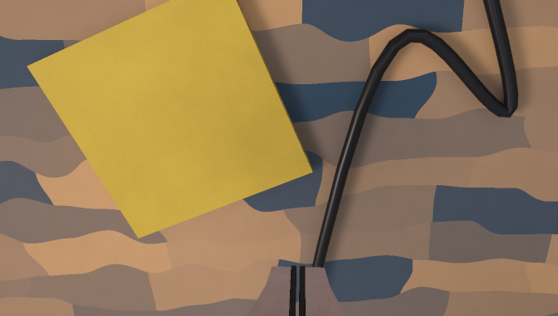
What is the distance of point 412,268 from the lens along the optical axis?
8.82 inches

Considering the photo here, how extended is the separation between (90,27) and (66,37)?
11mm

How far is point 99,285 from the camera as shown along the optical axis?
23.2cm

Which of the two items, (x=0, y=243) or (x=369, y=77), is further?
(x=0, y=243)

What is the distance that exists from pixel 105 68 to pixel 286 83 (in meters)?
0.070

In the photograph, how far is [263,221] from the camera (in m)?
0.215

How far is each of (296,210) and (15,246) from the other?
0.428 ft

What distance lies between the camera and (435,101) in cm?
19.1

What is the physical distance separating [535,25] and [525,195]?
0.074 metres

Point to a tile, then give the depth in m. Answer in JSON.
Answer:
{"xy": [176, 109], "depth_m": 0.190}

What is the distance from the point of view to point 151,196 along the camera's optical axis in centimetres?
20.6

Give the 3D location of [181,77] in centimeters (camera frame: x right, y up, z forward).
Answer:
(-3.7, 3.1, 18.5)

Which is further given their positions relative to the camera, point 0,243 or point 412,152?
point 0,243

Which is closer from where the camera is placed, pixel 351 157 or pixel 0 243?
pixel 351 157

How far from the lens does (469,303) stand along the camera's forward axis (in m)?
0.232

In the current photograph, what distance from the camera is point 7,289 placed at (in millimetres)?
234

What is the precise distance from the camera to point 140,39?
180 mm

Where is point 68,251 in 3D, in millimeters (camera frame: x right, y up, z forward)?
(-97, -43, 224)
